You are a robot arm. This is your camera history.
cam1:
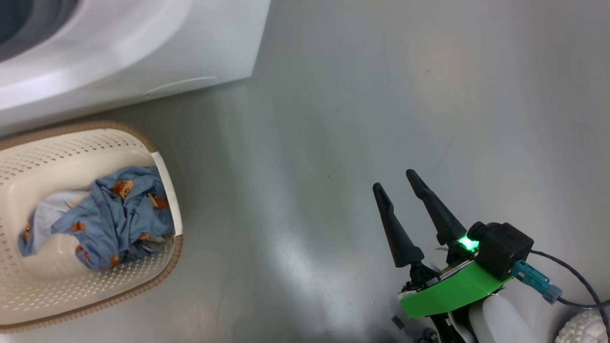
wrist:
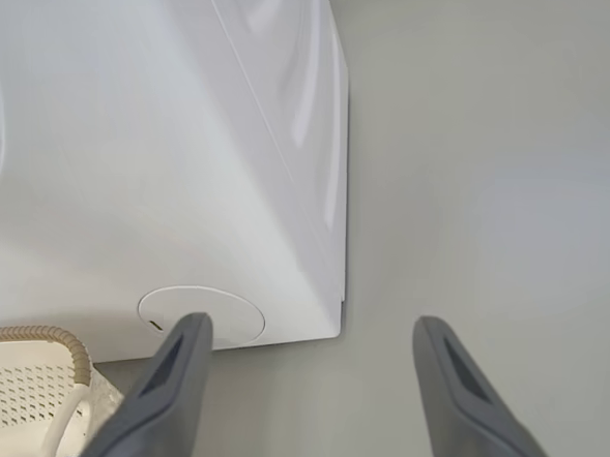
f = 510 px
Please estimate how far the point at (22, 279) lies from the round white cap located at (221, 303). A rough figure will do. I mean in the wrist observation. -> The real-world distance between the point at (22, 279) and the round white cap located at (221, 303) is approximately 6 inches.
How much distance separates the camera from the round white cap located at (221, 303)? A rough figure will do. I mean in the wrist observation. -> The range from the camera to the round white cap located at (221, 303) is 15 inches.
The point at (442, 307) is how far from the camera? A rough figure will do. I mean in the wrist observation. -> The estimated depth of the point at (442, 307) from the camera is 17 inches.
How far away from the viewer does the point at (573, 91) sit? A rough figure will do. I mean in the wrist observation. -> The point at (573, 91) sits 21 inches from the camera.
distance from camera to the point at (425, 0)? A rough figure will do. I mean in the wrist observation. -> From where the picture was taken, the point at (425, 0) is about 28 inches away.
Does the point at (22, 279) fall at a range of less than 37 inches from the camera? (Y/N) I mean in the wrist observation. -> Y
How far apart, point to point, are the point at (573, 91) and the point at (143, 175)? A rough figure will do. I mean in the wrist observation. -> Measured point to point, the point at (573, 91) and the point at (143, 175) are 18 inches apart.
